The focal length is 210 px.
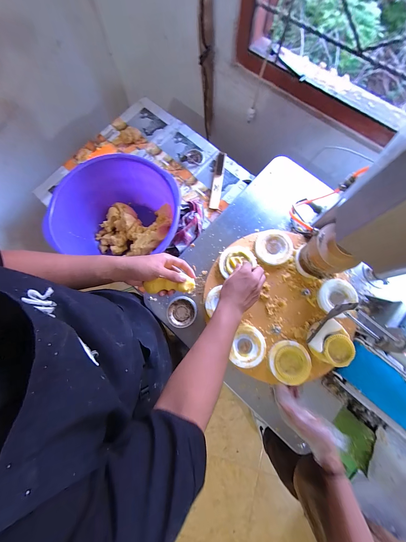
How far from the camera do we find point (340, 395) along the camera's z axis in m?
0.553

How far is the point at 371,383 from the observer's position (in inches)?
21.66

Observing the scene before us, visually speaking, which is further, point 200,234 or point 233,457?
point 233,457

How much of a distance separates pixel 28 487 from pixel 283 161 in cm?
83.8

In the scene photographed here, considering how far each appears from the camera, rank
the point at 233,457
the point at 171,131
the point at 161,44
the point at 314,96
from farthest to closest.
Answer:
the point at 233,457, the point at 161,44, the point at 171,131, the point at 314,96

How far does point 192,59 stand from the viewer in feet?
3.655

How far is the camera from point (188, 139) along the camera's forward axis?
2.612ft

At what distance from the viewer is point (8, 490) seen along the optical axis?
0.123m

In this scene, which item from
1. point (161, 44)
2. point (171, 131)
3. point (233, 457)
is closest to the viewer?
point (171, 131)

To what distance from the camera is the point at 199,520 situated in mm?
1096

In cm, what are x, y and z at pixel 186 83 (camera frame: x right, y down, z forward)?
(-10.3, -116.1, 130.5)

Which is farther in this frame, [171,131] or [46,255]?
[171,131]

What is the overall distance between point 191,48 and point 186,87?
0.311 meters

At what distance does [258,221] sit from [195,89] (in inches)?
49.31

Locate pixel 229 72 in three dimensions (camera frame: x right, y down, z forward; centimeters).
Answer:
(9.5, -70.9, 75.3)

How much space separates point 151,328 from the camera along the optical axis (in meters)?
0.473

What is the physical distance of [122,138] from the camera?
785 mm

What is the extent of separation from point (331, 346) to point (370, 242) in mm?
370

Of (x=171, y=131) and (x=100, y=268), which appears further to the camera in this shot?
(x=171, y=131)

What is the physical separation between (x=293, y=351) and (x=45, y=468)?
1.685 feet

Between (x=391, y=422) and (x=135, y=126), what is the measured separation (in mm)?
1186

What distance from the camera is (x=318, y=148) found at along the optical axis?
2.530ft

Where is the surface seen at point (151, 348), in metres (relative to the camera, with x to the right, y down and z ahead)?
(-0.103, 0.156, 0.425)
